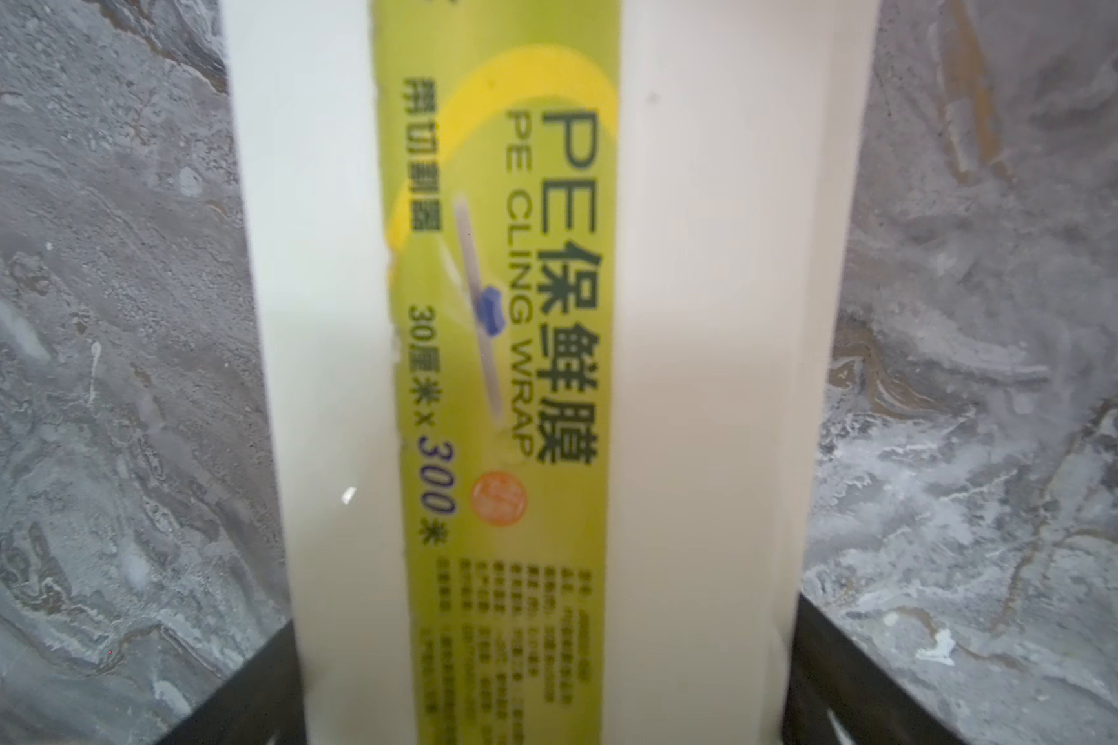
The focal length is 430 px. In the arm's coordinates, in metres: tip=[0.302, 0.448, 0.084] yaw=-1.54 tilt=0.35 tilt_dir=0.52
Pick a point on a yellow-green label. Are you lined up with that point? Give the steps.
Yellow-green label: at (462, 108)
Going straight down, the gripper lands at: (562, 599)
Offset right in the picture ≈ -0.008 m
Offset up in the picture ≈ 0.084 m
Picture right, in the arm's axes = (cos(yaw), sin(yaw)) = (cos(-1.54), sin(-1.54)) = (0.031, -1.000)
Picture up, in the arm's axes = (-sin(yaw), cos(yaw)) = (1.000, 0.031)
Move = offset right · picture right + offset up · picture up = -0.008 · (0.031, -1.000) + 0.084 · (1.000, 0.031) = (0.084, 0.011) m
Goal = tip + move = (0.302, 0.448) + (0.084, 0.011) = (0.386, 0.459) m
Length of the move = √(0.084² + 0.011²) = 0.085 m
Lined up (within 0.02 m)? 0.085 ≥ 0.02, so no
